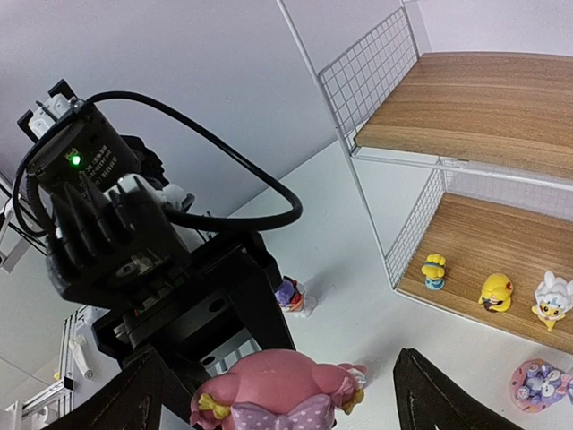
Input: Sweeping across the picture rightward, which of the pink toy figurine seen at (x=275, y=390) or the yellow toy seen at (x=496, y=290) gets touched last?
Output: the yellow toy
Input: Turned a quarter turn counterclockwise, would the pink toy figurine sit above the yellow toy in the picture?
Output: no
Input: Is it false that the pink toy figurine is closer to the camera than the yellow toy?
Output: no
